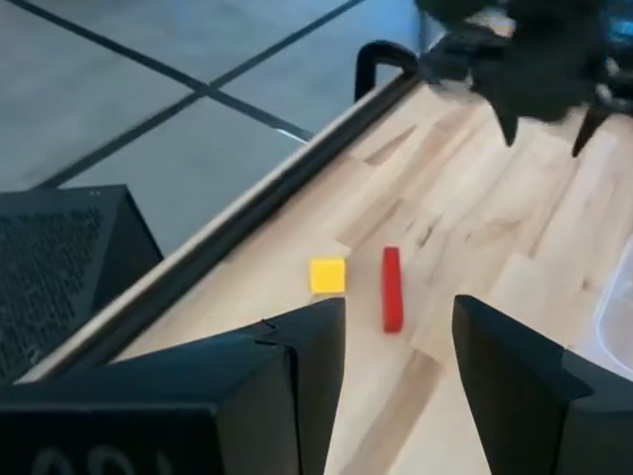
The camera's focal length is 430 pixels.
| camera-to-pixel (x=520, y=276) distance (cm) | 39 |
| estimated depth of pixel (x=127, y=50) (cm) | 246 |
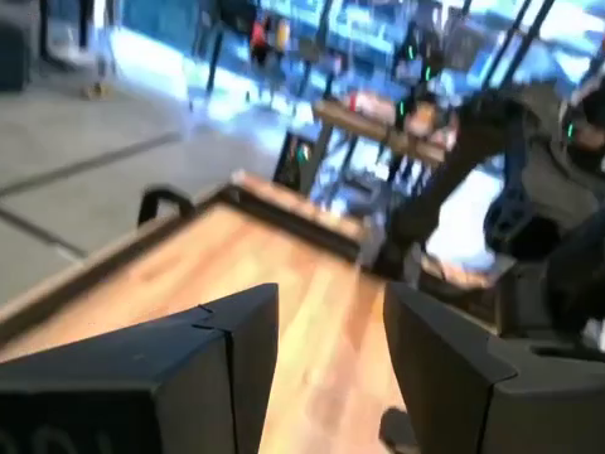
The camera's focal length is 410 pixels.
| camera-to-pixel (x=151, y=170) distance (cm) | 274 |
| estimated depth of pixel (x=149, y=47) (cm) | 474 |
